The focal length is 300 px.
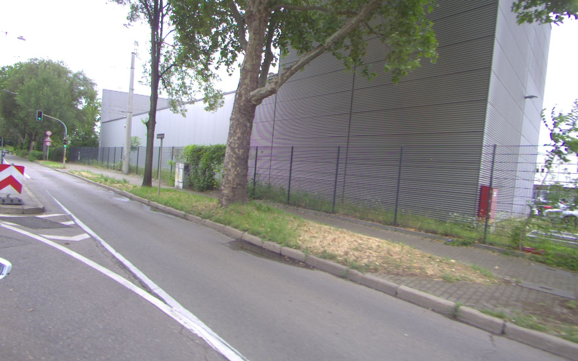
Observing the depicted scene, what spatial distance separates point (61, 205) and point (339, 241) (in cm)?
894

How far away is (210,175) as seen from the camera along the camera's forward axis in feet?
58.0

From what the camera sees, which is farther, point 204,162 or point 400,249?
point 204,162

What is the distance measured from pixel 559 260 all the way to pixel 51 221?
11753mm

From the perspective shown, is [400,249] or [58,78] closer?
[400,249]

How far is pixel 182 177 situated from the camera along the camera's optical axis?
19.0 metres

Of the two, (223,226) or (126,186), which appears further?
(126,186)

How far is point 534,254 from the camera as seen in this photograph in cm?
716

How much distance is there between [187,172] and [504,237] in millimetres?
16713

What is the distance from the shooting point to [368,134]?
13.6 m

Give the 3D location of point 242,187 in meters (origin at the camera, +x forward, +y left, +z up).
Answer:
(9.32, 1.49, 0.04)

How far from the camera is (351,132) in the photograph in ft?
47.0

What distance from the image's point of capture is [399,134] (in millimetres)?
12584

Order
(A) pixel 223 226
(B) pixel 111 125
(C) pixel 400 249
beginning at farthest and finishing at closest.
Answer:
(B) pixel 111 125 > (A) pixel 223 226 > (C) pixel 400 249

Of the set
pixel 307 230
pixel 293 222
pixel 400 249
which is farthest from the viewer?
pixel 293 222

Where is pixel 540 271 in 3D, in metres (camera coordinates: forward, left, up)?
(6.19, -5.21, -1.67)

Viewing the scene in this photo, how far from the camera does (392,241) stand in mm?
7903

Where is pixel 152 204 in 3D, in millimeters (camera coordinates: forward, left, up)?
(12016, 5585, -612)

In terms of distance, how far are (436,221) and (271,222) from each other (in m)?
6.53

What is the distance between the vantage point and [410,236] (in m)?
8.98

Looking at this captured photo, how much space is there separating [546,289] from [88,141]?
233ft

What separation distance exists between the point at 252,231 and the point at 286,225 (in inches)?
35.1

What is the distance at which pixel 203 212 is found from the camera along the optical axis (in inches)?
372
